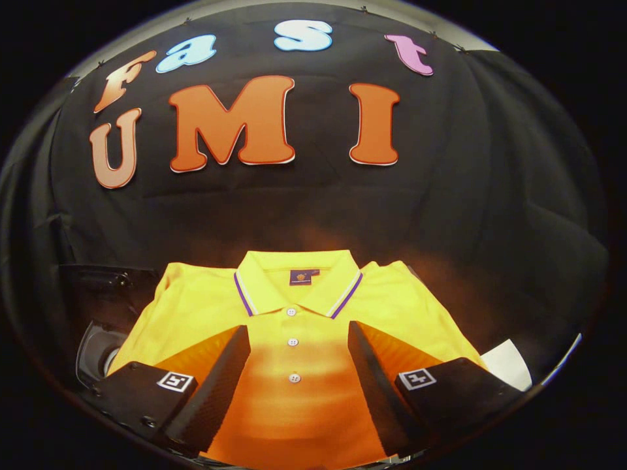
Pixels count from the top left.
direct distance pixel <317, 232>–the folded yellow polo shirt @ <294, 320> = 498 millimetres
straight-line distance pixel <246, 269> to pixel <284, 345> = 132 millimetres
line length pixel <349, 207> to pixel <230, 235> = 394 millimetres
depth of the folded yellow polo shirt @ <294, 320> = 193 millimetres
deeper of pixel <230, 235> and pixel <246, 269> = pixel <230, 235>
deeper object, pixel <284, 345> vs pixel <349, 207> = pixel <349, 207>
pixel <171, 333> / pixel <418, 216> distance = 777 millimetres
